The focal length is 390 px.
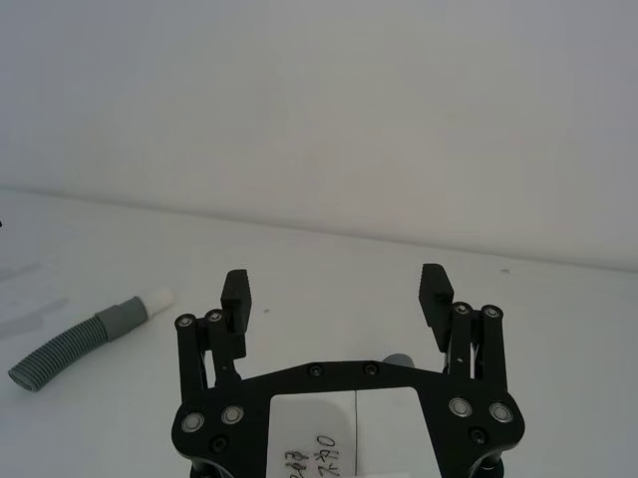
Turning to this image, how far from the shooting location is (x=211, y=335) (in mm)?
143

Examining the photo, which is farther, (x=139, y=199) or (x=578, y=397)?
(x=139, y=199)

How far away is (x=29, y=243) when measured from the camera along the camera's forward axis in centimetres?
44.7

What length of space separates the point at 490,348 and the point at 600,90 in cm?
36.2

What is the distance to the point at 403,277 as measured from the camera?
427 millimetres

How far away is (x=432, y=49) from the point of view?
37.5cm

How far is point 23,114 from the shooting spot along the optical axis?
0.498 m

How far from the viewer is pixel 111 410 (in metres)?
0.284

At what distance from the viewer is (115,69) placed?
447 millimetres

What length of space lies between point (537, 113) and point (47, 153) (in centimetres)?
60.5

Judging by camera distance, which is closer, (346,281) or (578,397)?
(578,397)

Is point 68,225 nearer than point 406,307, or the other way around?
point 406,307

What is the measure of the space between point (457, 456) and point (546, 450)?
23.5 cm

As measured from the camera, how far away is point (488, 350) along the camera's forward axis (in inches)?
5.27

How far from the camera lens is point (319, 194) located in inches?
19.08

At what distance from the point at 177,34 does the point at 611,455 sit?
534mm

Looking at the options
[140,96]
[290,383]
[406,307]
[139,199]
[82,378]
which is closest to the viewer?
[290,383]

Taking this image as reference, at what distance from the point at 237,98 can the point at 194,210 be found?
173mm

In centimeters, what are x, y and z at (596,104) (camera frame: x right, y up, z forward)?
(26.8, 13.1, 37.6)

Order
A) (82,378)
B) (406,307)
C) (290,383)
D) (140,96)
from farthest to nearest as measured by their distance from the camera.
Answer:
1. (140,96)
2. (406,307)
3. (82,378)
4. (290,383)

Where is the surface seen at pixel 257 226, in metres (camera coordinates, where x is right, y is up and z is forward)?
(-0.081, 0.016, 0.501)

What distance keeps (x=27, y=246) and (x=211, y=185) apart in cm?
21.9

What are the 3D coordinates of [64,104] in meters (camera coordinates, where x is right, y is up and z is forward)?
(-0.318, 0.167, 0.481)
